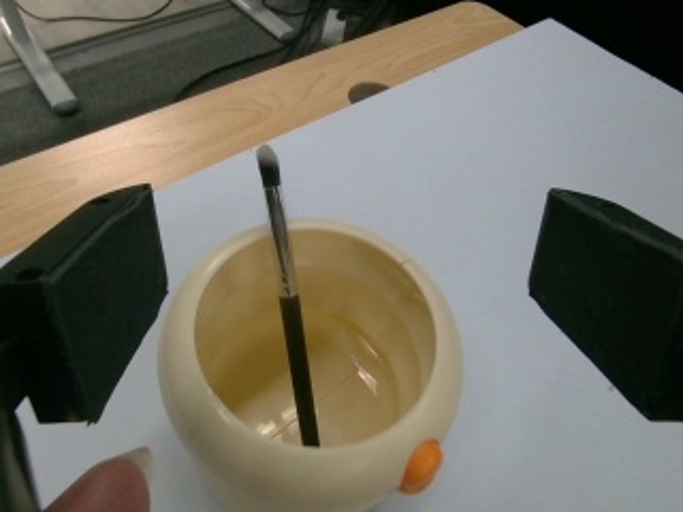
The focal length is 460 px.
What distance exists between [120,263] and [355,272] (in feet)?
0.39

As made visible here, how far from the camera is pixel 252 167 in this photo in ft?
1.07

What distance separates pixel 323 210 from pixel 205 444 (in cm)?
20.2

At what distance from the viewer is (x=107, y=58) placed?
4.760ft

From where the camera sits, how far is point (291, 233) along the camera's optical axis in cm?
17.6

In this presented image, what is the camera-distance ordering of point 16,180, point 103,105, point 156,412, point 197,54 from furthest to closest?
point 197,54
point 103,105
point 16,180
point 156,412

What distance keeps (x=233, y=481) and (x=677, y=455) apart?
23.7 centimetres

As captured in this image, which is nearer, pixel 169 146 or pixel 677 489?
pixel 677 489

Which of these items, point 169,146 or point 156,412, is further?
point 169,146

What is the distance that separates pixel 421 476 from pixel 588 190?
11.63 inches

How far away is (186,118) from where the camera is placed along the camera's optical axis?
0.38 m

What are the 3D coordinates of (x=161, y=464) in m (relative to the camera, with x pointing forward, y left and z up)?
(0.207, 0.082, -0.095)

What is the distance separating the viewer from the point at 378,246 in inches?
6.81

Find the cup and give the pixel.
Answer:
(312, 370)

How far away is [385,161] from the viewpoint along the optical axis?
0.35 meters

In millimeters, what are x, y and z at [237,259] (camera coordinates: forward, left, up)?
(168, 38, -1)

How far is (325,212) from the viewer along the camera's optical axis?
1.019 feet

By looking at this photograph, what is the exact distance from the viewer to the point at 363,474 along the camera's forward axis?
12.9cm
